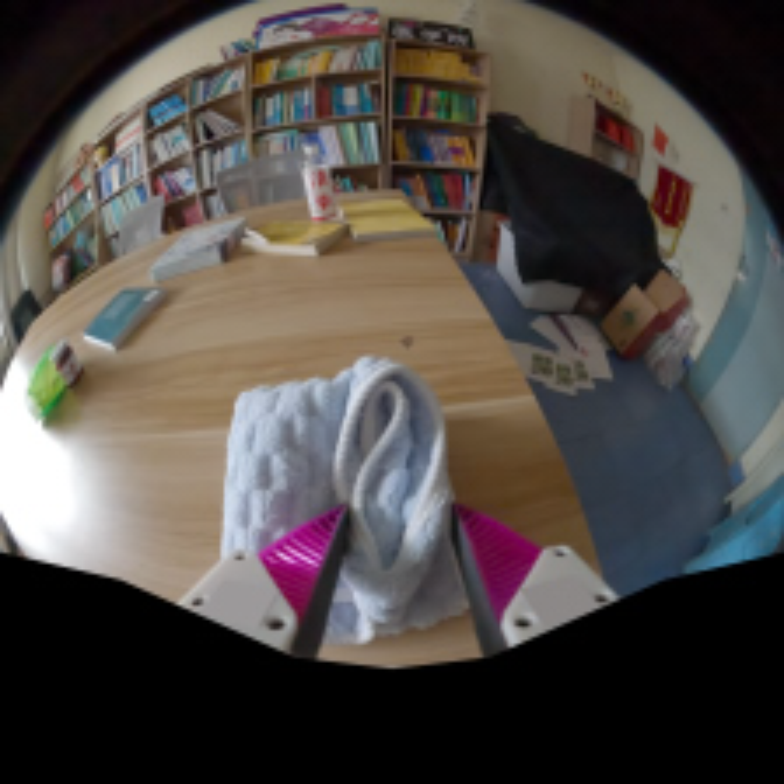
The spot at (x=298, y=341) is zero centimetres above the tabletop.
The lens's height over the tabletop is twenty-five centimetres.
